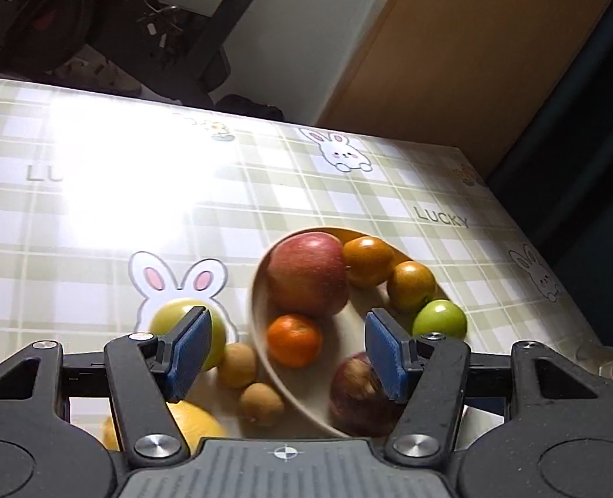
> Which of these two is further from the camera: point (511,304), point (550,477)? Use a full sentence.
Of the two, point (511,304) and point (550,477), the farther is point (511,304).
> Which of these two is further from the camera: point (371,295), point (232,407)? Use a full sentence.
Of the two, point (371,295) and point (232,407), the farther is point (371,295).
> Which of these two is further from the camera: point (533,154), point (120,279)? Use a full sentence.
Of the two, point (533,154) and point (120,279), the farther is point (533,154).
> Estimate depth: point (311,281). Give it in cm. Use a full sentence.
From where the picture was taken, point (311,281) is about 29.5 centimetres away.
